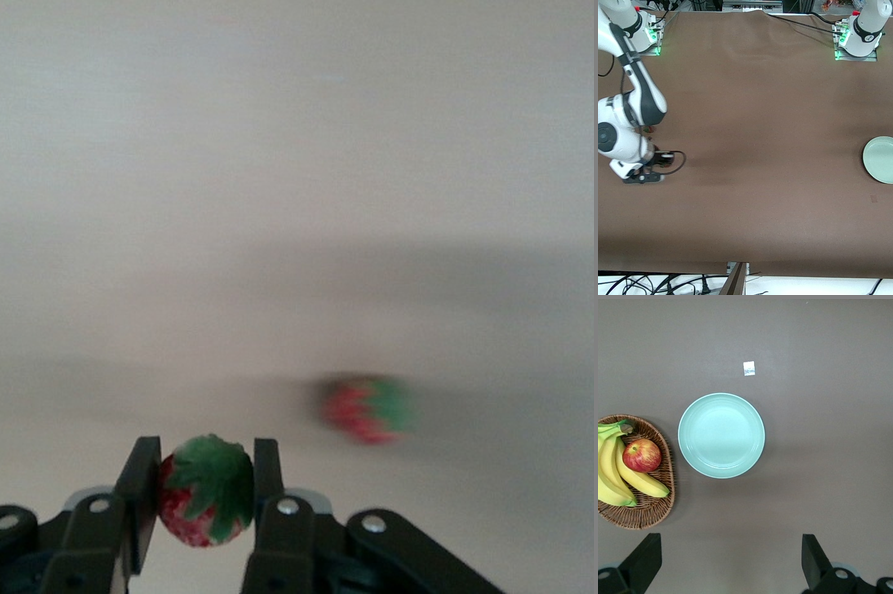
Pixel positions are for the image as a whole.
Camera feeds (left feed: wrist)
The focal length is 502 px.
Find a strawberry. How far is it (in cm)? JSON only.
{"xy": [206, 491], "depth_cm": 13.8}
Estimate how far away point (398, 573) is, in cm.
9.4
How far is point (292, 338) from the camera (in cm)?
25.3
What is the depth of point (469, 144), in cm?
22.5
